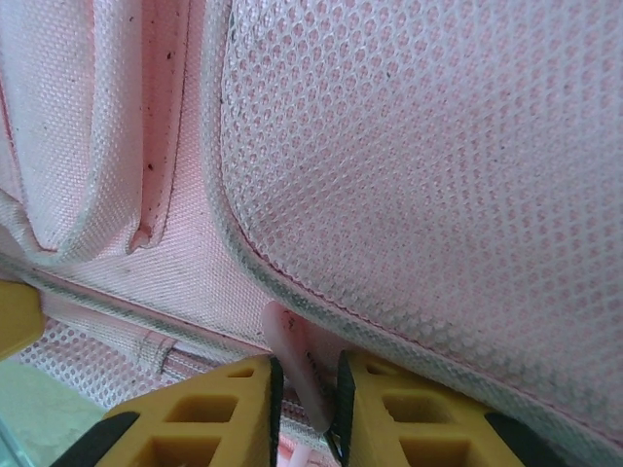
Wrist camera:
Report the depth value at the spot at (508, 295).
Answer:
7.2 cm
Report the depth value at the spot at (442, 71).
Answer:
6.5 cm
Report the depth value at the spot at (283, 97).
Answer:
7.4 cm
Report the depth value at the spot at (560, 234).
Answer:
6.6 cm
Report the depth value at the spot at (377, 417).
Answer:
6.2 cm
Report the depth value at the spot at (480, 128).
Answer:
6.6 cm
